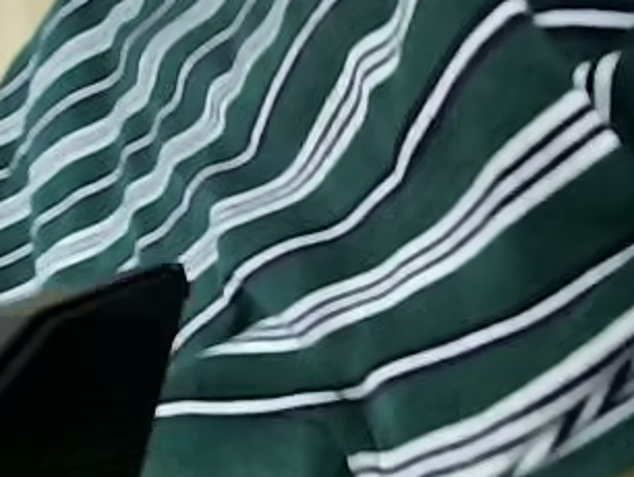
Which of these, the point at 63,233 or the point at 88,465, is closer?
the point at 88,465

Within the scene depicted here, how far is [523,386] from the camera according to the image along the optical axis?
0.091m

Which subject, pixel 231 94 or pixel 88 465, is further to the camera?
pixel 231 94

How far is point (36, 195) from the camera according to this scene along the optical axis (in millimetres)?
280

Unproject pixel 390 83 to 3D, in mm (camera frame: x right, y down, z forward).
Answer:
(14, -30, 121)

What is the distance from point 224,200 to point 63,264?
10.8 centimetres

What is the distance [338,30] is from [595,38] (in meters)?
0.069

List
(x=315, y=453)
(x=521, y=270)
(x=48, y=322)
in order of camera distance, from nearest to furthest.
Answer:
1. (x=48, y=322)
2. (x=521, y=270)
3. (x=315, y=453)

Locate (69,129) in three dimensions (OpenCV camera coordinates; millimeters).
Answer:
(-104, -46, 279)

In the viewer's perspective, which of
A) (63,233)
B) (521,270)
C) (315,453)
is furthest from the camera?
(63,233)

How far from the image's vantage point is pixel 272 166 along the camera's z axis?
15.7 centimetres

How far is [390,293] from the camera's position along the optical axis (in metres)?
0.118

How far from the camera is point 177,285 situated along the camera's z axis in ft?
0.288

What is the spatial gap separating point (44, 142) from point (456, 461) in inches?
9.84

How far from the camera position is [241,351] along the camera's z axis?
149 mm

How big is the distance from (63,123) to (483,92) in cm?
22.9

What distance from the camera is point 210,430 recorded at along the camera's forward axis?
0.495 feet

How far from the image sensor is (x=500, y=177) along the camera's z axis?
9.6 centimetres

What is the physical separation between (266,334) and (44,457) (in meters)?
0.080

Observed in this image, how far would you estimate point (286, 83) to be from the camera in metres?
0.156

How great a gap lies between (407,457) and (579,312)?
0.039m

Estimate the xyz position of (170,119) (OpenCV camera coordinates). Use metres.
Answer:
(-0.046, -0.038, 0.205)
